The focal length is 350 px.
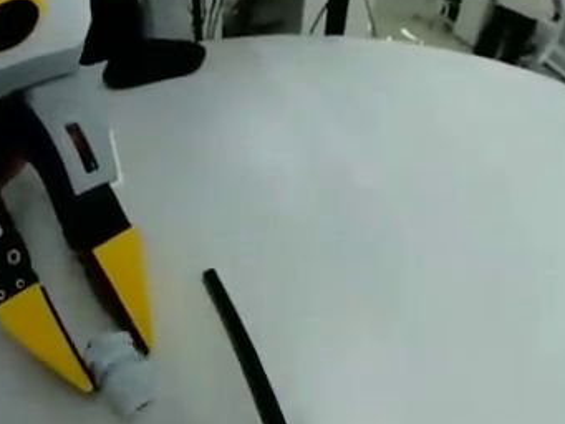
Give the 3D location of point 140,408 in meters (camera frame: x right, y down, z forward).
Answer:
(-0.056, 0.073, 0.112)

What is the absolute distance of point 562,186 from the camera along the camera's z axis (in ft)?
0.828

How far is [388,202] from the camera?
20.4cm

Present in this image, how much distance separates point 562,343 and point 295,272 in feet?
0.532

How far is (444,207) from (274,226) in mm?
110

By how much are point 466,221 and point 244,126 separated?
163mm

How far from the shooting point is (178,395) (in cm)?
12.1

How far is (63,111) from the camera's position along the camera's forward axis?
0.126 m

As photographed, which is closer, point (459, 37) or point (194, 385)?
point (194, 385)

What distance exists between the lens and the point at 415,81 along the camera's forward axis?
1.117ft

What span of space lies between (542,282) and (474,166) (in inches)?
4.17

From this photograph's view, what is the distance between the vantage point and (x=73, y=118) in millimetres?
129

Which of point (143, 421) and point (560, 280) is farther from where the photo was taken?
point (560, 280)

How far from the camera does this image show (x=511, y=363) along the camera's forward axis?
0.447ft

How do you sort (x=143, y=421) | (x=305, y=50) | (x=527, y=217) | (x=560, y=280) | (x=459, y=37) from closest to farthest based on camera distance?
(x=143, y=421) → (x=560, y=280) → (x=527, y=217) → (x=305, y=50) → (x=459, y=37)

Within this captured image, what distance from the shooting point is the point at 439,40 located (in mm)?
3086

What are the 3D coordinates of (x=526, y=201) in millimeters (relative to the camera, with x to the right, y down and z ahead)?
(187, -18, 225)

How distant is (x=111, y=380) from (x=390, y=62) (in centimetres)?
40.4

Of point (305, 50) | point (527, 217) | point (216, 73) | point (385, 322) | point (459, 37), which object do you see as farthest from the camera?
point (459, 37)

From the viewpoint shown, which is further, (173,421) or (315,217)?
(315,217)

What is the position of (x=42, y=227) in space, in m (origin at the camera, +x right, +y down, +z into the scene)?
(-0.144, 0.002, 0.176)

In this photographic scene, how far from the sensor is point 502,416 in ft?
0.386

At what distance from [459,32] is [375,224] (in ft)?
13.584
